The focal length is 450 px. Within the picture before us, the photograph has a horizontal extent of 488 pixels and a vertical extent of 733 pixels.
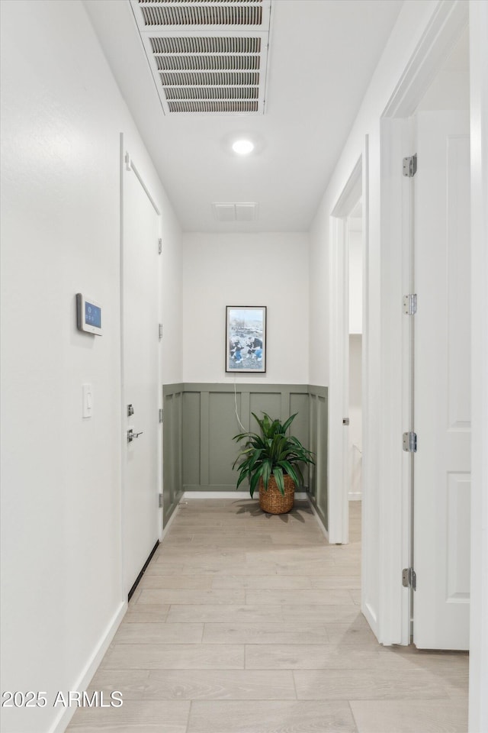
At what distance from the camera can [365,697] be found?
1615 mm

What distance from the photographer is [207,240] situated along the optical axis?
4273 millimetres

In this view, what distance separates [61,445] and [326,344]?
2.20 meters

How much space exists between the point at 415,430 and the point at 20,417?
1.48 metres

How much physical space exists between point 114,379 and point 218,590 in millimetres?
1274

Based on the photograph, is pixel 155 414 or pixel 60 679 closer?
pixel 60 679

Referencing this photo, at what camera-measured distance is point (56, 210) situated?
143 cm

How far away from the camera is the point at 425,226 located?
1.86 metres

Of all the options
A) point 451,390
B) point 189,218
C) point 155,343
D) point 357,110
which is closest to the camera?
point 451,390

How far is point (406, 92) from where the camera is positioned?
1.71 m

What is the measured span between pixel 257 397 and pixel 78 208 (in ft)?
9.37

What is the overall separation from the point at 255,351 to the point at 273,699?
298 centimetres

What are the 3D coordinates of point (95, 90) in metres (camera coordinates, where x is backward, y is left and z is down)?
(-1.80, 0.59, -1.09)

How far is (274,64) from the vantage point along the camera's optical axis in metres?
1.95

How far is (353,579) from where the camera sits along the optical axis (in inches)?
101

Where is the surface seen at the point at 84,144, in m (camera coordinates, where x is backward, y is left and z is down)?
(-1.67, 0.59, -0.82)

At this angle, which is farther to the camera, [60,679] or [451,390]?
[451,390]

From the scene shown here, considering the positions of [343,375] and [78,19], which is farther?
[343,375]

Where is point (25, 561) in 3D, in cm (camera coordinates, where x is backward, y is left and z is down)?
(-121, 58, 52)

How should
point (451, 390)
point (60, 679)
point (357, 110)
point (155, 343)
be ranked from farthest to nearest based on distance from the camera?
1. point (155, 343)
2. point (357, 110)
3. point (451, 390)
4. point (60, 679)

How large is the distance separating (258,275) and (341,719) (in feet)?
11.3

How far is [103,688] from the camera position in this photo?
5.41 feet

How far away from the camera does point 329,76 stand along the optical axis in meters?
2.04
